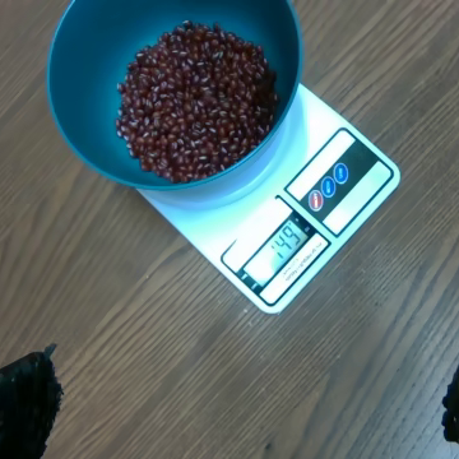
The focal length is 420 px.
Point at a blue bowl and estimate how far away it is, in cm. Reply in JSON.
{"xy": [110, 27], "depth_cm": 30.3}
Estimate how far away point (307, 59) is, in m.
0.358
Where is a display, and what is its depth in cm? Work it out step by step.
Position in the image: (288, 240)
Edge pixels: (252, 277), (299, 228)
Size in pixels = sqrt((299 - 252)^2 + (277 - 228)^2) = 68 px
Real size ≈ 5.2 cm
Distance = focal length * real size / size in pixels = 420 * 5.2 / 68 = 32.1 cm
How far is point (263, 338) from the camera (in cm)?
32.9
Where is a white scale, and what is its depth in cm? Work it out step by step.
Position in the image: (268, 221)
Edge pixels: (206, 255), (341, 117)
Size in pixels = sqrt((341 - 206)^2 + (255 - 117)^2) = 193 px
Real size ≈ 15.2 cm
Distance = focal length * real size / size in pixels = 420 * 15.2 / 193 = 33.1 cm
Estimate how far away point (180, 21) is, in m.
0.322
